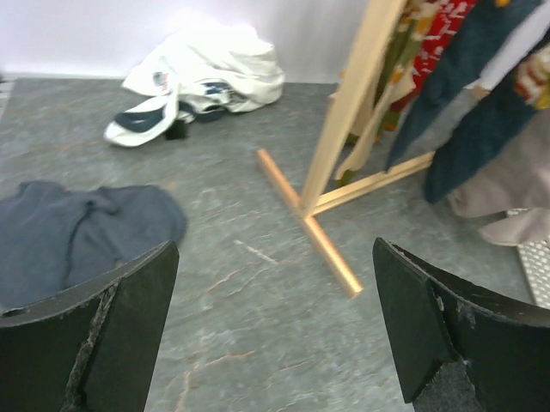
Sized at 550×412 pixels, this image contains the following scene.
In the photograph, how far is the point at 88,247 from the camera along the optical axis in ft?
1.263

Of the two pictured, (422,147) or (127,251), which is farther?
(422,147)

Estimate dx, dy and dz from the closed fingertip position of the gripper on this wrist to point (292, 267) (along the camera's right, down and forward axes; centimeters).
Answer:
(1.9, 6.4, 31.2)

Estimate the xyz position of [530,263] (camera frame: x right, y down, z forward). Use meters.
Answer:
(0.388, 0.086, 0.516)

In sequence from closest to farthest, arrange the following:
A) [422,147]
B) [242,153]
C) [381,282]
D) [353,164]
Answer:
[381,282] < [353,164] < [242,153] < [422,147]

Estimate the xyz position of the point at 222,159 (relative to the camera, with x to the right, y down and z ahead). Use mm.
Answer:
(-95, -79, 556)

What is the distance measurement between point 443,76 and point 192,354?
396mm

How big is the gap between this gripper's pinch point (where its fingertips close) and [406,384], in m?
0.071

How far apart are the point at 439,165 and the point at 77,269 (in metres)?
0.439

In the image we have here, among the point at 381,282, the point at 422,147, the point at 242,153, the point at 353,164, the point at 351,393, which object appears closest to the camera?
the point at 381,282

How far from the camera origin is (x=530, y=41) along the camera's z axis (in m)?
0.764

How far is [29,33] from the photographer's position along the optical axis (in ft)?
1.876

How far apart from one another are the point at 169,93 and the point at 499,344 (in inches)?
23.35

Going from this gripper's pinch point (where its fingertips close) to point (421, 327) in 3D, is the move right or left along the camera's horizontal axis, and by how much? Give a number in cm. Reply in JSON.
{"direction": "right", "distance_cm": 4.4}

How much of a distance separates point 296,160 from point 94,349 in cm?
51.7

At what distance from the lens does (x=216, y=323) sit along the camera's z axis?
404 millimetres

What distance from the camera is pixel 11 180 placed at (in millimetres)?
475

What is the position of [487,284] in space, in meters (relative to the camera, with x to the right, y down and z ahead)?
(0.306, 0.114, 0.492)

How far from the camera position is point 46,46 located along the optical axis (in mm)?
594

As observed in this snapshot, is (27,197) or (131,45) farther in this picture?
(131,45)

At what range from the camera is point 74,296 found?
8.7 cm

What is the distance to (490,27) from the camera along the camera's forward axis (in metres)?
0.286

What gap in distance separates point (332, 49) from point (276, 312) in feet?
1.803

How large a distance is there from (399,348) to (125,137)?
0.505 m

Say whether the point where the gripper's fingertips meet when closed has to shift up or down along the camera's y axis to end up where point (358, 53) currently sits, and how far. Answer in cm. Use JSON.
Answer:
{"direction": "up", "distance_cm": 15.3}

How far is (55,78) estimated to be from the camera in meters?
0.611
